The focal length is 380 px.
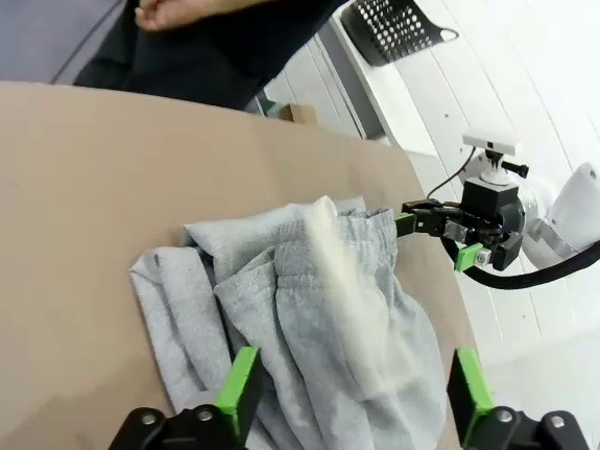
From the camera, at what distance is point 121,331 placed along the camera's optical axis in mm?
166

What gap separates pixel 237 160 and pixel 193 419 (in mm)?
229

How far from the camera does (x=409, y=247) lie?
555mm

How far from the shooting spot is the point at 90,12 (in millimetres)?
1285

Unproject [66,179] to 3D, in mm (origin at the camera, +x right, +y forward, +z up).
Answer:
(-121, 168, 24)

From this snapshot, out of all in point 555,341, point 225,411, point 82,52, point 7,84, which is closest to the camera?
point 225,411

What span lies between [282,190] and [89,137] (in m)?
0.178

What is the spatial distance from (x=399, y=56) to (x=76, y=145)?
3.002 feet

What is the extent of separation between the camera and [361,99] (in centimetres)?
87.7

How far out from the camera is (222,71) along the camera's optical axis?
1.596ft

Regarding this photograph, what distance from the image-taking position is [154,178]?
21.9 centimetres

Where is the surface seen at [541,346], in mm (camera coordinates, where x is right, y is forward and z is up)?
(1232, 1581, -613)

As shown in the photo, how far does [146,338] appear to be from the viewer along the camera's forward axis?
0.176m

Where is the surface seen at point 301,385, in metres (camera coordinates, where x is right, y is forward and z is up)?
(0.001, 0.194, -0.088)

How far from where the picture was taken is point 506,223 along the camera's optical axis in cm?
39.9

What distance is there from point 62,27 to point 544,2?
215.0cm

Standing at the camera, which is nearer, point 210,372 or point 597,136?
point 210,372

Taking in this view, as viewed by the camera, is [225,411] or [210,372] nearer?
[225,411]

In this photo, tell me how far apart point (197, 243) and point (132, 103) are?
10.3 cm

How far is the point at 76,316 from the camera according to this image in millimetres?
150

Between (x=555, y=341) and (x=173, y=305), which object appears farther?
(x=555, y=341)

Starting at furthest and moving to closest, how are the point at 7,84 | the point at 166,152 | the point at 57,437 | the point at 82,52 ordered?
the point at 82,52
the point at 166,152
the point at 7,84
the point at 57,437

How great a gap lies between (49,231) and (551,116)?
1924mm
